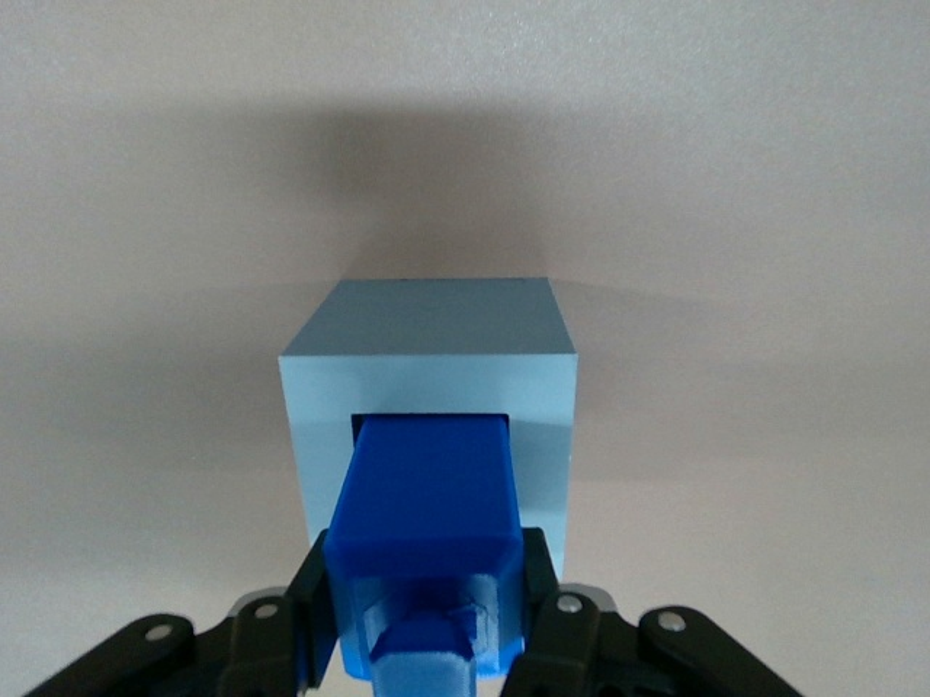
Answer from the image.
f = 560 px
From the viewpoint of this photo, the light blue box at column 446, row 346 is 17.4 centimeters away.
